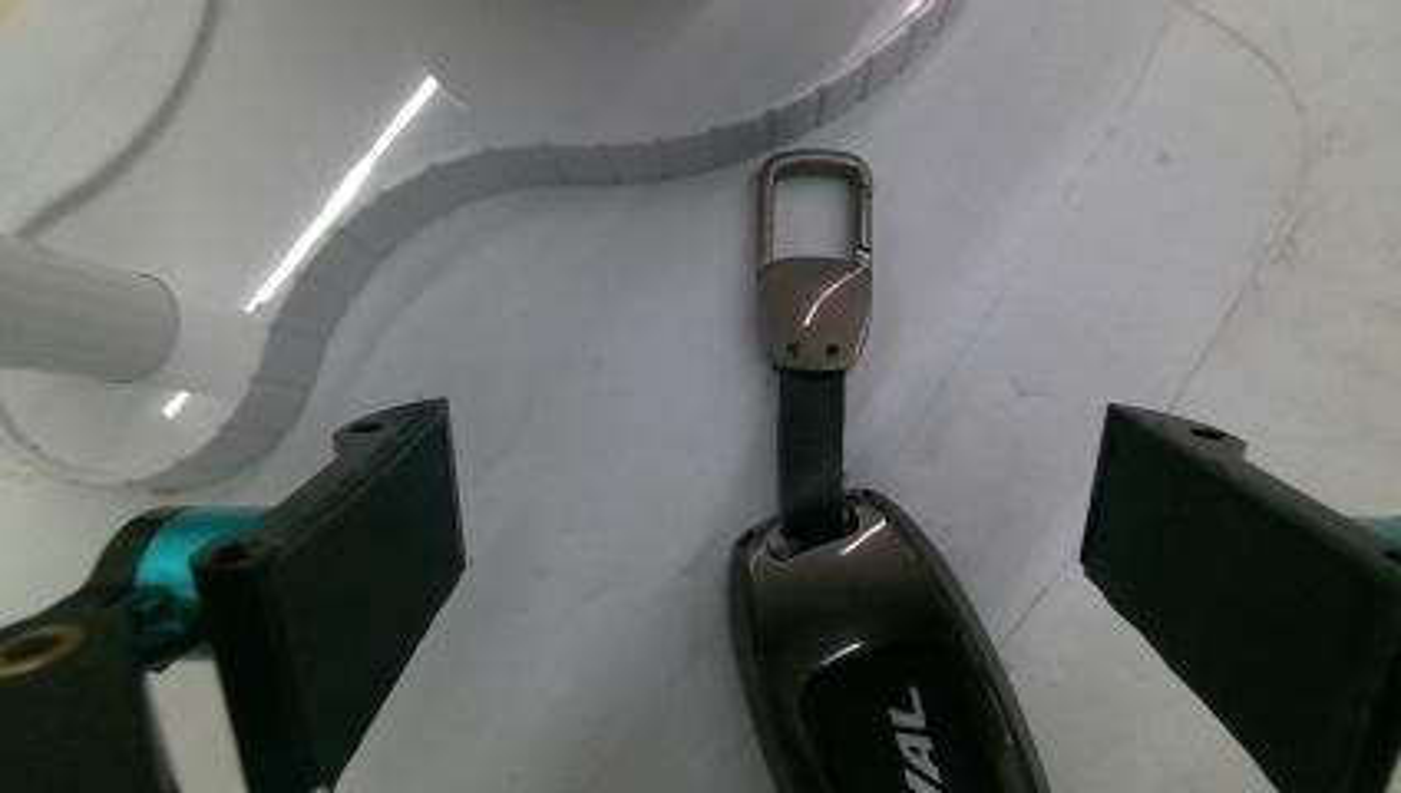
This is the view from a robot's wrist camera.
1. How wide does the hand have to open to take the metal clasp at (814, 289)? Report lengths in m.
0.020 metres
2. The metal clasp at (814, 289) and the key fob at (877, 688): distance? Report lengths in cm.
6.8 centimetres
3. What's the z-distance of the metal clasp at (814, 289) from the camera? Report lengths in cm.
13.0 centimetres
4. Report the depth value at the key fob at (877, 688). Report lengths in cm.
11.1 centimetres
